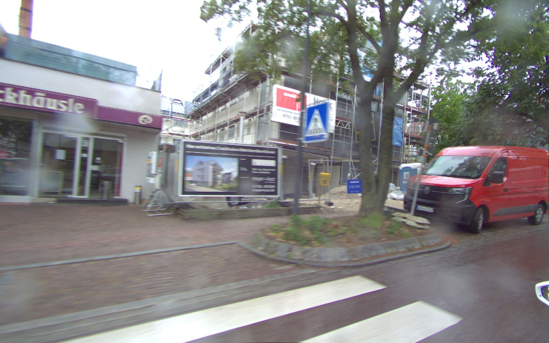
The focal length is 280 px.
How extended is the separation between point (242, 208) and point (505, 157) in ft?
26.0

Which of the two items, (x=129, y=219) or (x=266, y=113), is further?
(x=266, y=113)

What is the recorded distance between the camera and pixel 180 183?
8339 mm

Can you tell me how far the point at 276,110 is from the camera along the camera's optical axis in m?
15.7

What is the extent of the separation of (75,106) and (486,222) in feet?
44.6

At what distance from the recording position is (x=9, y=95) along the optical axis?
810 cm

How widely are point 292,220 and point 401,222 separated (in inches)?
115

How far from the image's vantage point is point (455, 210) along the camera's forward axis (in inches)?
297

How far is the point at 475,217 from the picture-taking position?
770cm

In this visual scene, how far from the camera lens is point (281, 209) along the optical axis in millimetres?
9236

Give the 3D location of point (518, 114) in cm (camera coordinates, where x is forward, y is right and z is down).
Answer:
(1503, 1292, -303)

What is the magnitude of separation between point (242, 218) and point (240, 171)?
161 centimetres

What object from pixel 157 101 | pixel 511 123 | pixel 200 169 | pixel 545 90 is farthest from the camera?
pixel 511 123

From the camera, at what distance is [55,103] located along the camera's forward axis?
28.4ft

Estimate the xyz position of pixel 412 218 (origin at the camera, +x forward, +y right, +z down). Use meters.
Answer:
(6.83, 3.29, 1.05)

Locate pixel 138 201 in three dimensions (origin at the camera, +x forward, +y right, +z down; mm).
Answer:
(10645, -5208, 1029)

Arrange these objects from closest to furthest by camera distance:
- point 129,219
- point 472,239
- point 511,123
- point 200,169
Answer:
point 472,239 → point 129,219 → point 200,169 → point 511,123

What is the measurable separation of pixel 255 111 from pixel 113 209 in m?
12.9

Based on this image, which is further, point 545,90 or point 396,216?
point 545,90

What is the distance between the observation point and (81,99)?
899 centimetres

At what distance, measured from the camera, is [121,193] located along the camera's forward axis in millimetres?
10716

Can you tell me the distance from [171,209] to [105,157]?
6290 millimetres

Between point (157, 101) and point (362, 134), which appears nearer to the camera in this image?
point (362, 134)
